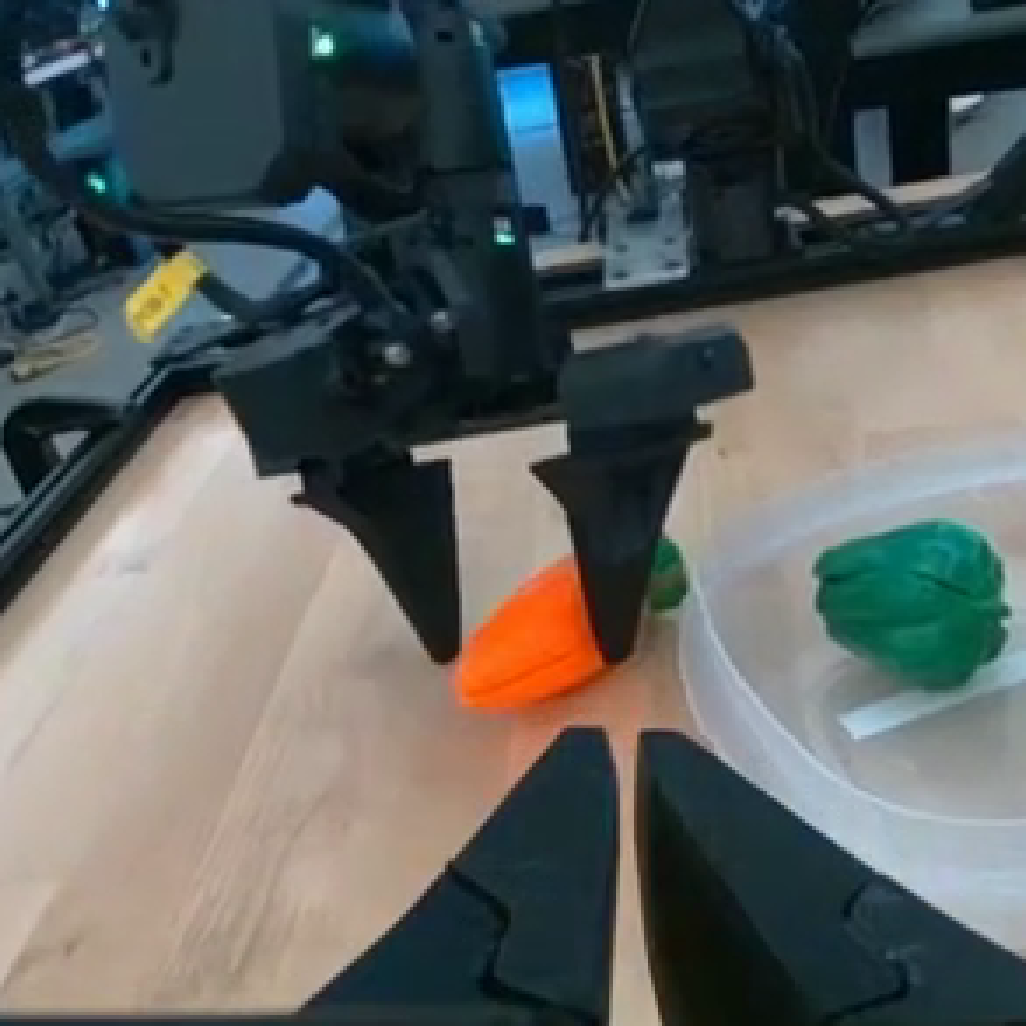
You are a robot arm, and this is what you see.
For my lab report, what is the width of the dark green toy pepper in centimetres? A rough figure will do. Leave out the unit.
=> 5
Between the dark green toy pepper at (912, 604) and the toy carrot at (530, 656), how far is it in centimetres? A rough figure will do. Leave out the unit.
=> 12
